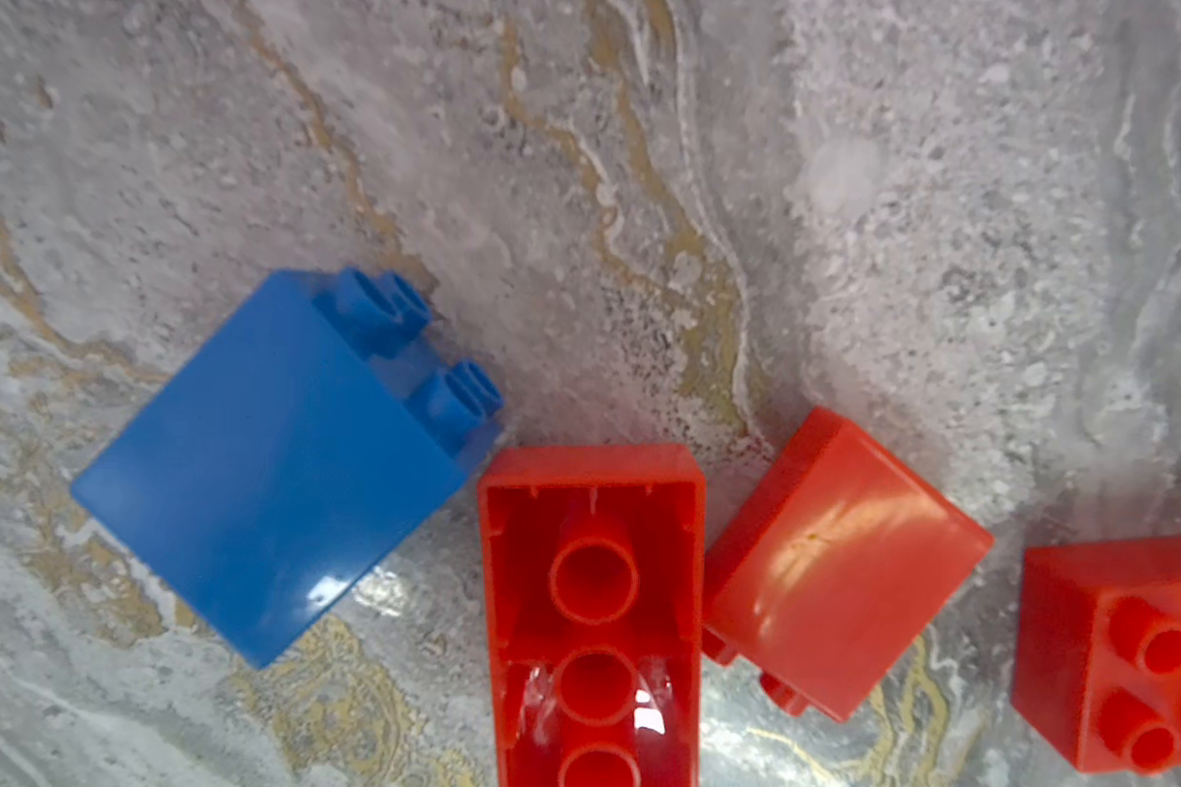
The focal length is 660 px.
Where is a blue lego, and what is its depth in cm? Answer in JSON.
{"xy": [316, 429], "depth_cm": 8.2}
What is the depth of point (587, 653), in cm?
9.9
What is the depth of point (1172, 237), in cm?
10.8
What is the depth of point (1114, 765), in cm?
11.1
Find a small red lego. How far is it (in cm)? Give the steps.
Pixel: (588, 514)
Endpoints: (491, 665), (699, 660)
Apparent span = √((699 - 491)² + (665 - 660)²) = 208 px
Actual span ≈ 3.1 cm
Depth = focal length × actual span / apparent span = 660 × 3.1 / 208 = 9.8 cm
